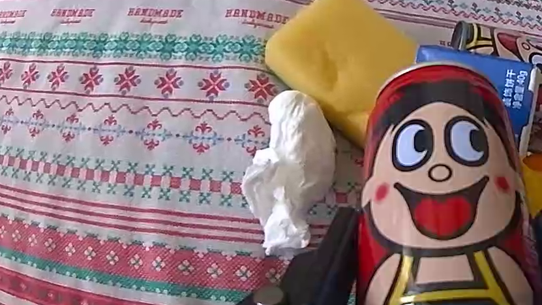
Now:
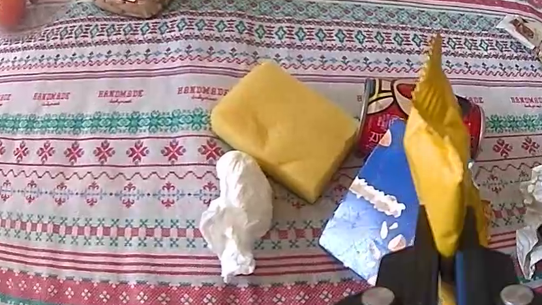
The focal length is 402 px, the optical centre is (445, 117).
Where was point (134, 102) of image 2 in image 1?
[171, 23]
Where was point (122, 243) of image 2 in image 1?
[139, 194]
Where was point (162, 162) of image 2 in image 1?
[198, 97]
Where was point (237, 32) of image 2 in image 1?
out of view
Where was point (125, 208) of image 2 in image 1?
[147, 151]
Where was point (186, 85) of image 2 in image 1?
[237, 8]
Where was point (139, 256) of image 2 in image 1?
[160, 212]
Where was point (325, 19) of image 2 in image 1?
out of view
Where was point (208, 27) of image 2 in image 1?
out of view
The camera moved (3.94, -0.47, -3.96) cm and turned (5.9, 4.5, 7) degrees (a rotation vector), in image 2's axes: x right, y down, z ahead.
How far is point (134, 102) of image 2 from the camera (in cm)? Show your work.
Match in image 1: (171, 23)
Lens distortion: too large to triangulate
Depth ≈ 22.5 cm
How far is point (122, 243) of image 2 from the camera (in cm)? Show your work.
Match in image 1: (139, 194)
Lens distortion: too large to triangulate
Depth ≈ 17.5 cm
